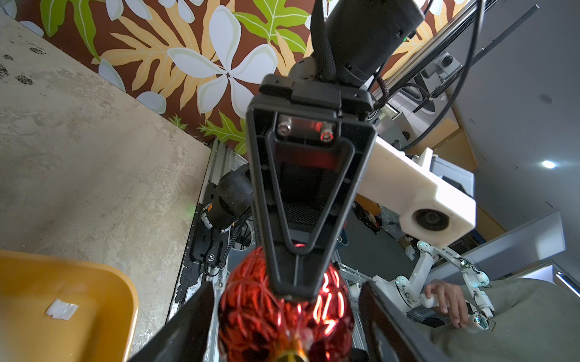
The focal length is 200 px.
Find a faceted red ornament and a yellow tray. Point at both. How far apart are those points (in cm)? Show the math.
Faceted red ornament: at (270, 328), depth ~ 6.6 cm
Yellow tray: at (85, 288), depth ~ 23.4 cm
Gap across the image ~ 24.0 cm
Depth gap = 23.4 - 6.6 = 16.8 cm
Distance = sqrt(gap across the image**2 + depth gap**2) = sqrt(24.0**2 + 16.8**2) = 29.3 cm
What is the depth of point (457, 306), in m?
0.51
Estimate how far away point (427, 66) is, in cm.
58.3
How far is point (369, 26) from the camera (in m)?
0.14
